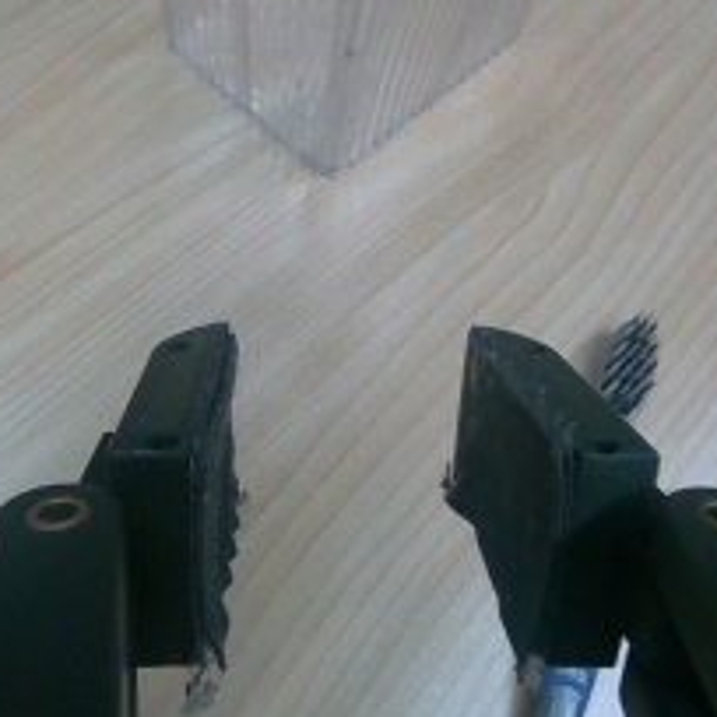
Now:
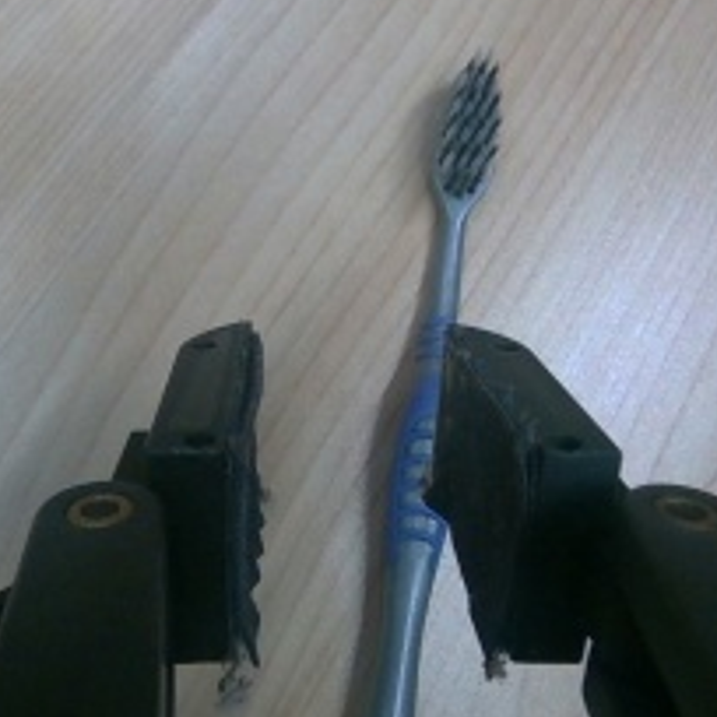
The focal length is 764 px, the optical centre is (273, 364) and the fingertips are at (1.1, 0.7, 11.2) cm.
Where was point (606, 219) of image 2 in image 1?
out of view
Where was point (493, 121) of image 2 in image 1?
[650, 363]
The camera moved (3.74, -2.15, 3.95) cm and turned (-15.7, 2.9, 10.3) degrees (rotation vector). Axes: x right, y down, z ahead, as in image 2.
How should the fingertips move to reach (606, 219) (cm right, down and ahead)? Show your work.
In image 1: out of view, so can't triangulate
Depth by eye: about 16.6 cm
Right of the camera = (x - centre x) * depth / focal length = (606 - 273) * 16.6 / 764 = 7.2 cm
Down from the camera = (y - centre y) * depth / focal length = (219 - 364) * 16.6 / 764 = -3.2 cm
Offset = (right, down, depth) - fingertips = (7.2, -3.2, 16.6) - (1.1, 0.7, 11.2) = (6.1, -3.9, 5.4) cm
If I closed now, would that point be between the fingertips? no
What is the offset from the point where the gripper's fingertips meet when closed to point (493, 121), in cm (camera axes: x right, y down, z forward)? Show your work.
In image 1: (650, 363)
Lens distortion: small
Corrected for the turn = (650, 363) rotated by (15.7, -2.9, -10.3) degrees = (595, 84)
Shift in x = 595 - 493 = 102 px
Pixels from centre = 595 - 273 = 322 px
Depth = (focal length * move right - pixels from centre * move ahead) / shift = (764 * 3.74 - 322 * 3.95) / 102 = (2857.36 - 1271.9) / 102 = 1585.46 / 102 = 15.5 cm
Right of the camera = (x - centre x) * depth / focal length = (493 - 273) * 15.5 / 764 = 4.5 cm
Down from the camera = (y - centre y) * depth / focal length = (121 - 364) * 15.5 / 764 = -4.9 cm
Offset = (right, down, depth) - fingertips = (4.5, -4.9, 15.5) - (1.1, 0.7, 11.2) = (3.4, -5.6, 4.3) cm
If I closed now, would that point be between the fingertips? no
